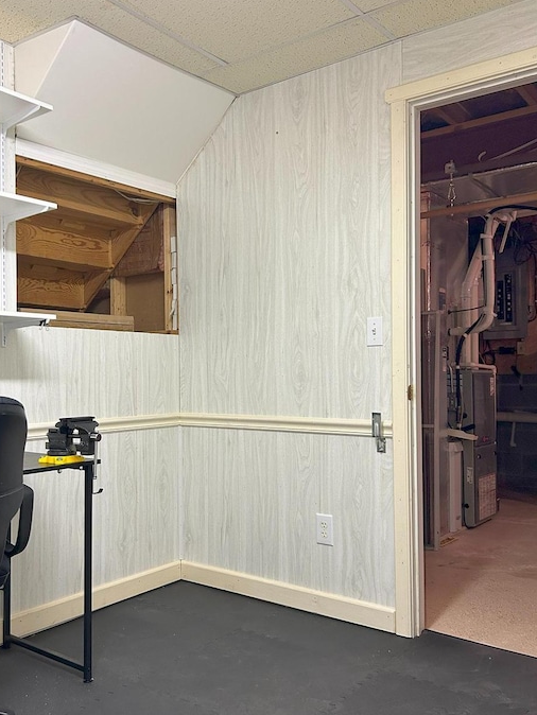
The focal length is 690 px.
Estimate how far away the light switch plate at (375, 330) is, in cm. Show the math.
Edge pixels: (374, 316), (374, 347)
Real size ≈ 13.3 cm
Size in pixels = 347 - 316 = 31 px
Distance = focal length × real size / size in pixels = 690 × 13.3 / 31 = 296.0 cm
